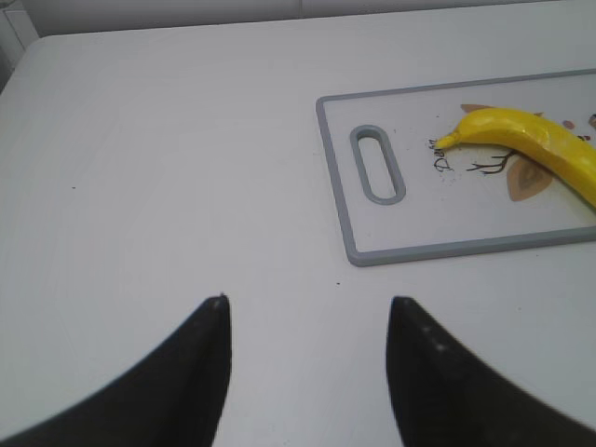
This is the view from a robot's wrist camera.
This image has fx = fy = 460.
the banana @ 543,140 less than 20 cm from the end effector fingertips Nope
